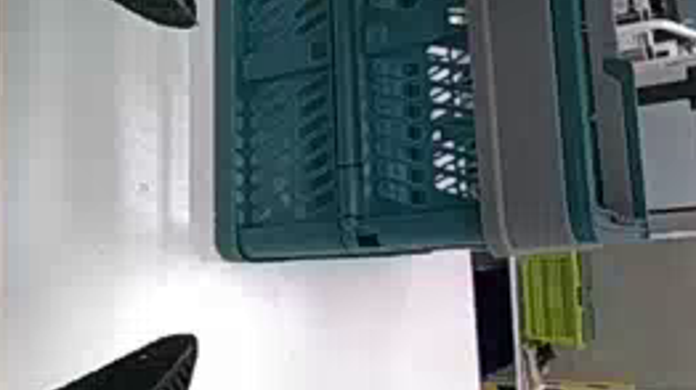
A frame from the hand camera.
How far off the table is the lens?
About 300mm.

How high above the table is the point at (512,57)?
About 217mm.

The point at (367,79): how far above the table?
About 122mm.

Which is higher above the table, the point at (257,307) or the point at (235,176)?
The point at (235,176).

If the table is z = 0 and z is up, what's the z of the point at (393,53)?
About 141mm.

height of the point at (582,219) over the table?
About 246mm.

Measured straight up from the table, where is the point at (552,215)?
About 231mm.

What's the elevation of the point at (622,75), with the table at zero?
About 243mm.

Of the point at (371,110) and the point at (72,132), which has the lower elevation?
The point at (72,132).

